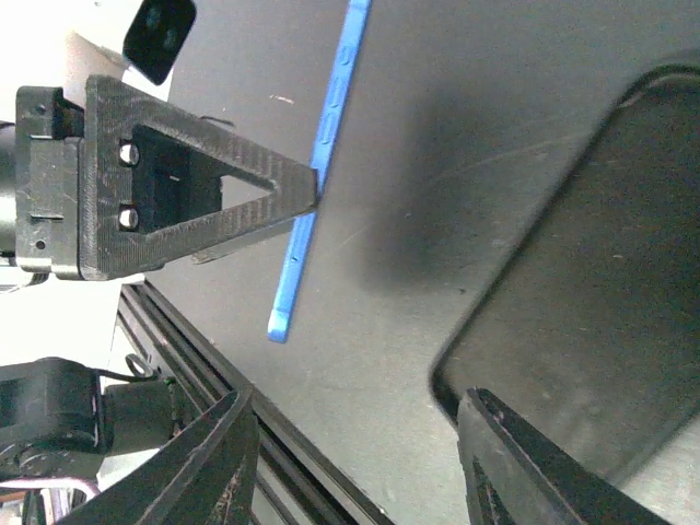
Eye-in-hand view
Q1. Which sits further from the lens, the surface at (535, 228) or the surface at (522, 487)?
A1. surface at (535, 228)

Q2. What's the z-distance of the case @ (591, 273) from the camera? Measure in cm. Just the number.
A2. 15

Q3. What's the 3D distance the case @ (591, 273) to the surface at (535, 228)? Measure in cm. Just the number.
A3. 3

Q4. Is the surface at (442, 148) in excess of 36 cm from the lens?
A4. Nope.

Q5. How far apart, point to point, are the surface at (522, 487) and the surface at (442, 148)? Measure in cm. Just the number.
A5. 17

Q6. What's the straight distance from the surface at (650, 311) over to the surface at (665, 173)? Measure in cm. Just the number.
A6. 5

